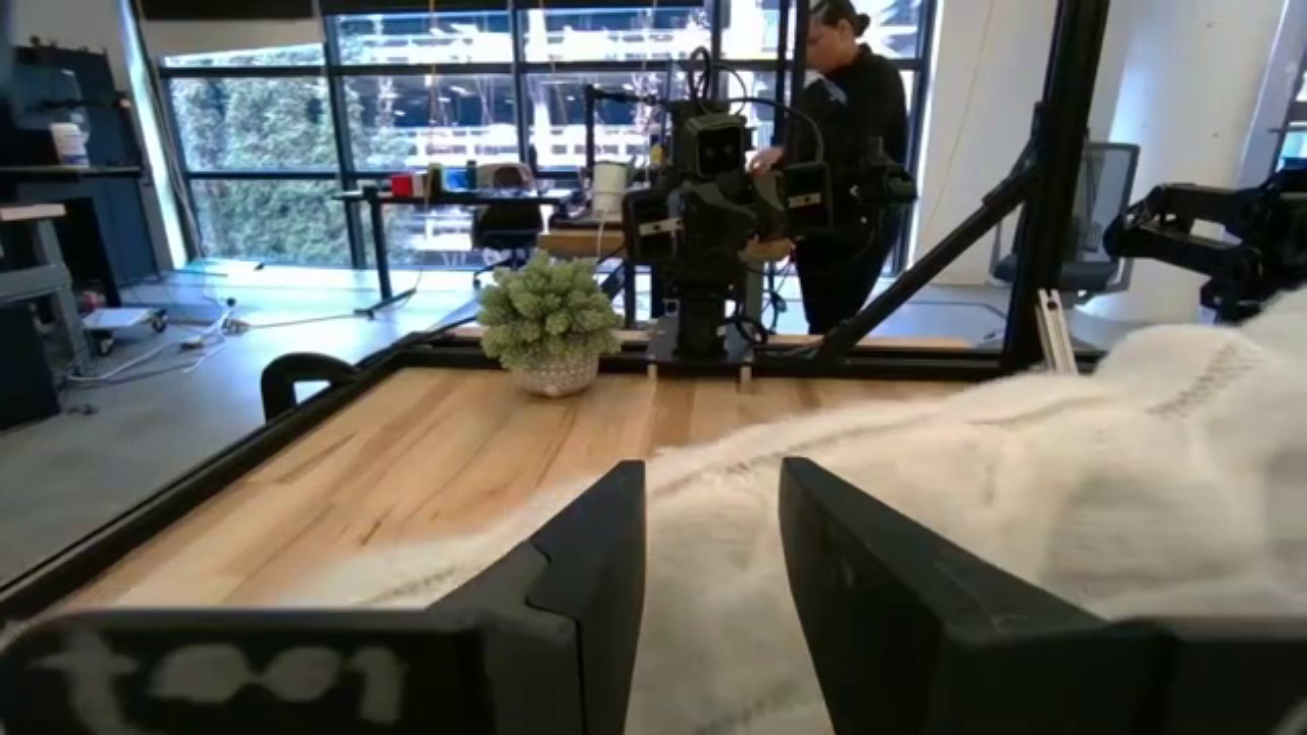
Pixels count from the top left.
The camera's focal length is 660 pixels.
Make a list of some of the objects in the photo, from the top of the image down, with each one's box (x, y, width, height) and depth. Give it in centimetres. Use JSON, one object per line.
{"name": "black office chair", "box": [472, 163, 73, 125], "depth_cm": 350.0}
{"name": "green potted plant", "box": [478, 253, 143, 143], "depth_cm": 65.1}

